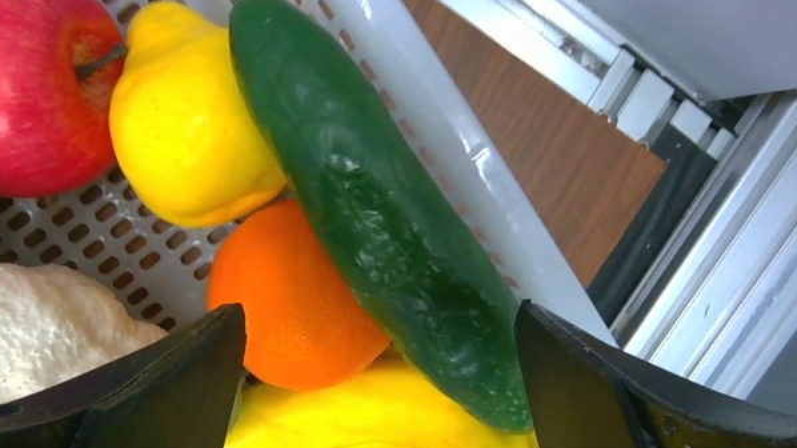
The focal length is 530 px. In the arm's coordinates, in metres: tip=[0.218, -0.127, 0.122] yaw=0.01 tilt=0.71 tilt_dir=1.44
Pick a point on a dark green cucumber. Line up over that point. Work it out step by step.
Dark green cucumber: at (373, 258)
Going straight down, the gripper lands at: (377, 310)
Offset right in the image ~ -0.002 m
Offset up in the image ~ 0.016 m
Image right, in the arm's axes = (cos(yaw), sin(yaw)) = (cos(0.01), sin(0.01)) = (1.000, 0.010)
Image up, in the arm's axes = (-sin(yaw), cos(yaw)) = (-0.010, 1.000)
Move = offset right * image right + offset up * image up = -0.002 * (1.000, 0.010) + 0.016 * (-0.010, 1.000) = (-0.002, 0.016) m
Goal = tip + move = (0.218, -0.127) + (-0.002, 0.016) = (0.216, -0.111) m
Length of the move = sqrt((-0.002)**2 + 0.016**2) = 0.016 m
Lined up before the move (within 0.02 m)? 0.016 < 0.02, so yes
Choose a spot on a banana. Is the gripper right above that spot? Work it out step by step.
Banana: at (387, 444)
Going straight down, the gripper lands at: (377, 310)
Offset right in the image ~ 0.010 m
Offset up in the image ~ -0.078 m
Image right, in the arm's axes = (cos(yaw), sin(yaw)) = (cos(0.01), sin(0.01)) = (1.000, 0.010)
Image up, in the arm's axes = (-sin(yaw), cos(yaw)) = (-0.010, 1.000)
Move = offset right * image right + offset up * image up = 0.010 * (1.000, 0.010) + (-0.078) * (-0.010, 1.000) = (0.011, -0.078) m
Goal = tip + move = (0.218, -0.127) + (0.011, -0.078) = (0.229, -0.205) m
Length of the move = sqrt(0.011**2 + (-0.078)**2) = 0.079 m
Lined up (within 0.02 m)? 0.079 >= 0.02, so no
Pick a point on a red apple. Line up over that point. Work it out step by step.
Red apple: at (19, 71)
Going straight down, the gripper lands at: (377, 310)
Offset right in the image ~ -0.103 m
Offset up in the image ~ 0.069 m
Image right, in the arm's axes = (cos(yaw), sin(yaw)) = (cos(0.01), sin(0.01)) = (1.000, 0.010)
Image up, in the arm's axes = (-sin(yaw), cos(yaw)) = (-0.010, 1.000)
Move = offset right * image right + offset up * image up = -0.103 * (1.000, 0.010) + 0.069 * (-0.010, 1.000) = (-0.104, 0.068) m
Goal = tip + move = (0.218, -0.127) + (-0.104, 0.068) = (0.114, -0.059) m
Length of the move = sqrt((-0.104)**2 + 0.068**2) = 0.124 m
Lined up before the move (within 0.02 m)? 0.124 >= 0.02, so no
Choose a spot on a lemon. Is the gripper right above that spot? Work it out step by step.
Lemon: at (185, 124)
Going straight down, the gripper lands at: (377, 310)
Offset right in the image ~ -0.055 m
Offset up in the image ~ 0.054 m
Image right, in the arm's axes = (cos(yaw), sin(yaw)) = (cos(0.01), sin(0.01)) = (1.000, 0.010)
Image up, in the arm's axes = (-sin(yaw), cos(yaw)) = (-0.010, 1.000)
Move = offset right * image right + offset up * image up = -0.055 * (1.000, 0.010) + 0.054 * (-0.010, 1.000) = (-0.056, 0.053) m
Goal = tip + move = (0.218, -0.127) + (-0.056, 0.053) = (0.162, -0.074) m
Length of the move = sqrt((-0.056)**2 + 0.053**2) = 0.077 m
Lined up (within 0.02 m)? 0.077 >= 0.02, so no
